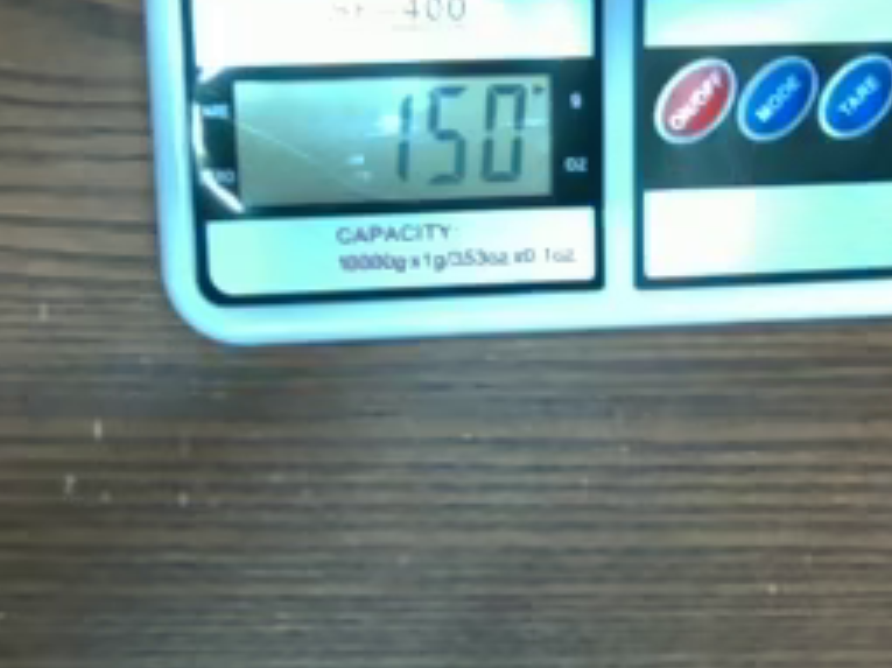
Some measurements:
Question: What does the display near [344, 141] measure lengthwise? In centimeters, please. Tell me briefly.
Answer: Somewhere around 5.2 centimeters.

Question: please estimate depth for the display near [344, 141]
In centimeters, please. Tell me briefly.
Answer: Roughly 18.6 centimeters from the viewpoint.

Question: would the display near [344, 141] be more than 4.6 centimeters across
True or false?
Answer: false

